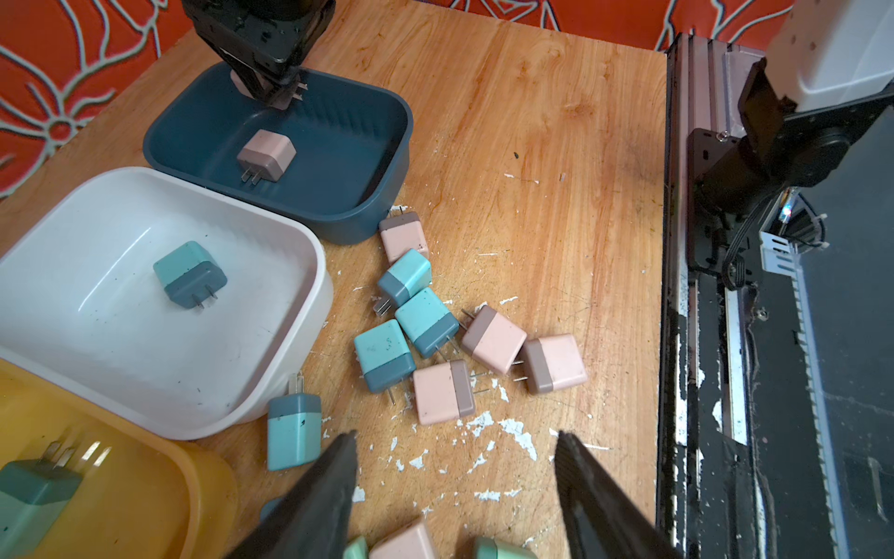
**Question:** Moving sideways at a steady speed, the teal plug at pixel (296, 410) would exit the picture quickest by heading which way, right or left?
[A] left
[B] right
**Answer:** A

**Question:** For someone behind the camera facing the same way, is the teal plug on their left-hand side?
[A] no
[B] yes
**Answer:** B

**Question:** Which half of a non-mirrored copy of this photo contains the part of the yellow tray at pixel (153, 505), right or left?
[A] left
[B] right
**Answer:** A

